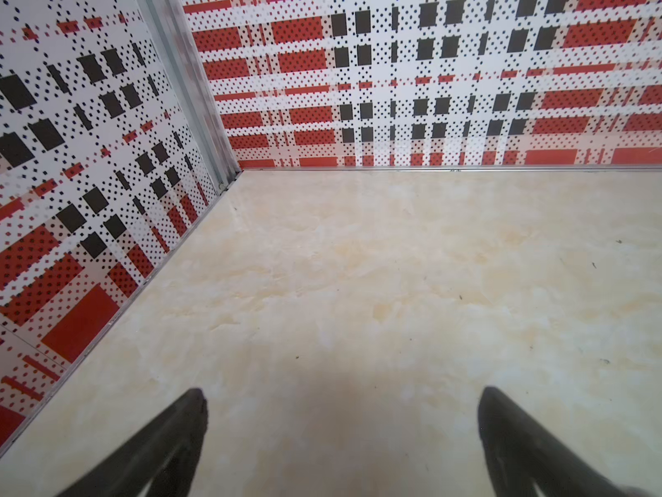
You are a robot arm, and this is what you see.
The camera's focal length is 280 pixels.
depth to the point at (156, 254)	39 centimeters
shallower of the point at (47, 355) and the point at (503, 474)	the point at (503, 474)
direct distance the point at (643, 334)–the point at (503, 474)	21 centimeters
depth at the point at (73, 402)	22 centimeters
the point at (73, 402) → the point at (633, 353) length	41 centimeters
how much farther the point at (67, 139) is than the point at (633, 353)	10 centimeters
camera-to-point at (643, 334) distance	20 centimeters
